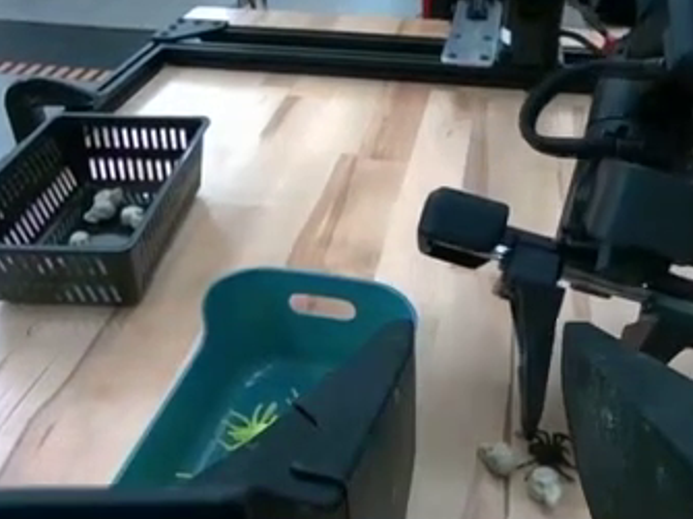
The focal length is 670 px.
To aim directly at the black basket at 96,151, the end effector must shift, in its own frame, down.
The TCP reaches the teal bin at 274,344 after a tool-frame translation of 90 mm to the left, 114 mm down and 205 mm forward.
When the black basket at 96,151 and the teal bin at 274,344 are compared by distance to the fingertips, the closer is the teal bin.
